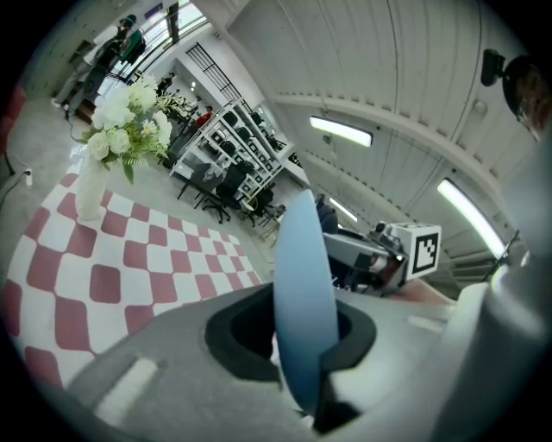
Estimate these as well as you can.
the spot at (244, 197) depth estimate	2.74 meters.
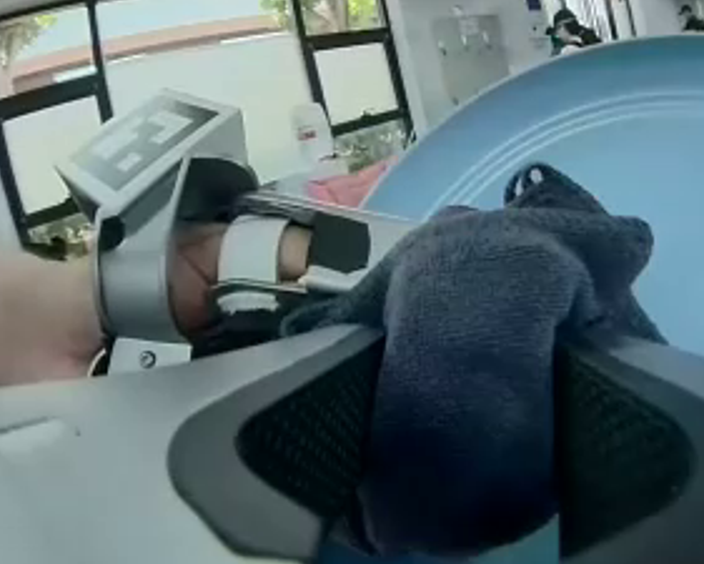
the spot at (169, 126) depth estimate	0.15 meters.
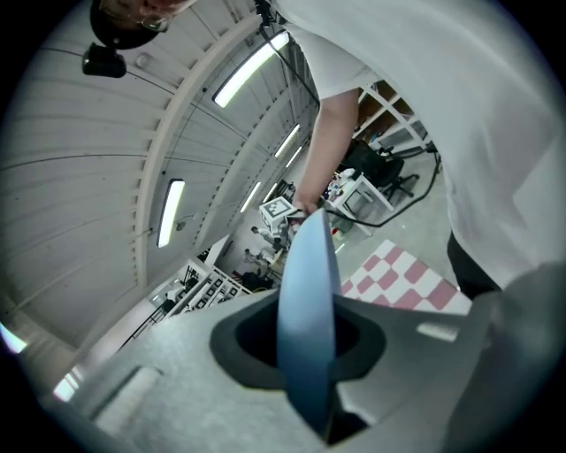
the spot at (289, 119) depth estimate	3.48 meters.
